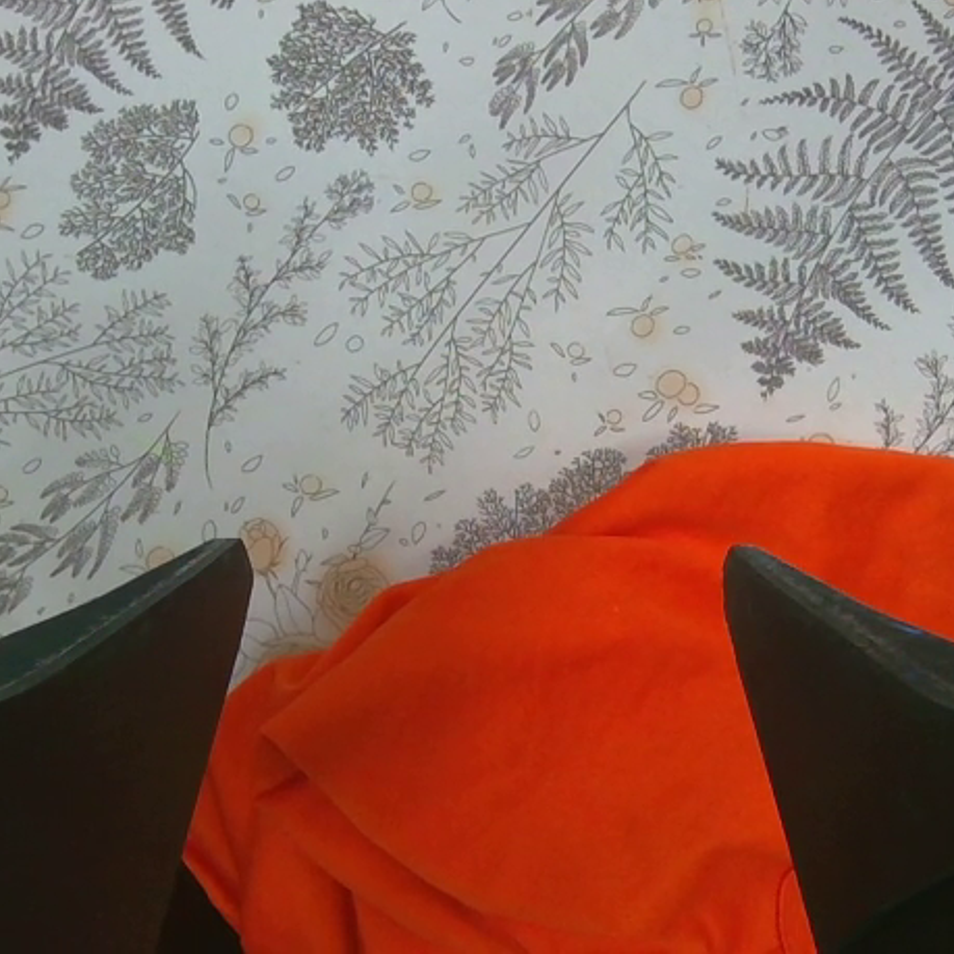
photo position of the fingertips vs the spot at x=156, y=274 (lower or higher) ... lower
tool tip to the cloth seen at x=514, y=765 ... 13 centimetres
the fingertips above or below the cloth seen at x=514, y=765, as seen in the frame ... above
